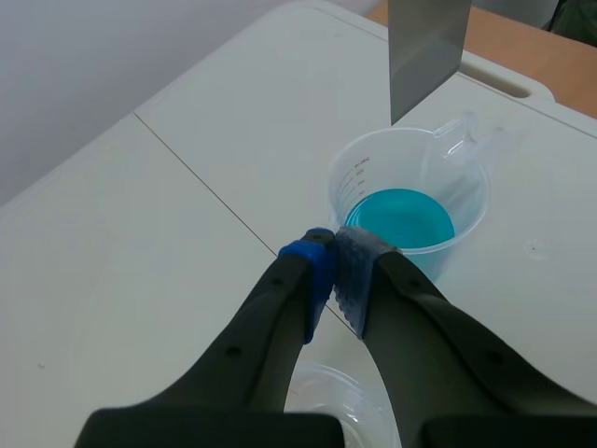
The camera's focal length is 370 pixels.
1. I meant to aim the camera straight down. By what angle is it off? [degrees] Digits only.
32
